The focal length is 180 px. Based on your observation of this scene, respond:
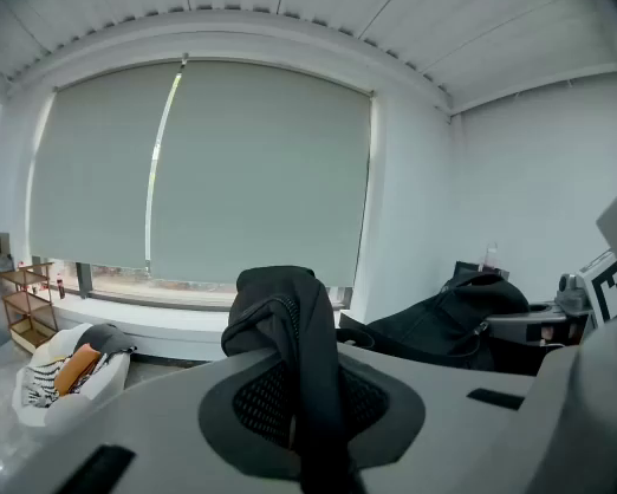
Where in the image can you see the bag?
[455, 322]

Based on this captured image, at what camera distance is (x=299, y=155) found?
1263 mm

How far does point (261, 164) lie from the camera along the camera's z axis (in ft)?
3.90

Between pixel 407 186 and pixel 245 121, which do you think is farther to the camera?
pixel 407 186

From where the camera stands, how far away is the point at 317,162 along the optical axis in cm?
131.3

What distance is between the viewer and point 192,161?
103.2 cm

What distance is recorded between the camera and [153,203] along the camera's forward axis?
38.45 inches

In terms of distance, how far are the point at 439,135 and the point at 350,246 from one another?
1535mm

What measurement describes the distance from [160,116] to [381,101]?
5.916 ft

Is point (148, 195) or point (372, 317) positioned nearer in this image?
point (148, 195)

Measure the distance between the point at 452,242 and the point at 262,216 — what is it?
1.91 meters

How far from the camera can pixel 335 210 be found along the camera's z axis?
1404 mm

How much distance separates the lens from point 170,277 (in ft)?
3.51

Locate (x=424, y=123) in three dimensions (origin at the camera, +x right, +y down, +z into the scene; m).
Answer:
(1.141, -1.215, 1.393)

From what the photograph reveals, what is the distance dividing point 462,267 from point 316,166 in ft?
4.68

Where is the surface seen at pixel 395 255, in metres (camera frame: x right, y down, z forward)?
(0.720, 0.069, 1.401)

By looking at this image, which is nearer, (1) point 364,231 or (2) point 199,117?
(2) point 199,117

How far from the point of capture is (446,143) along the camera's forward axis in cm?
150.9
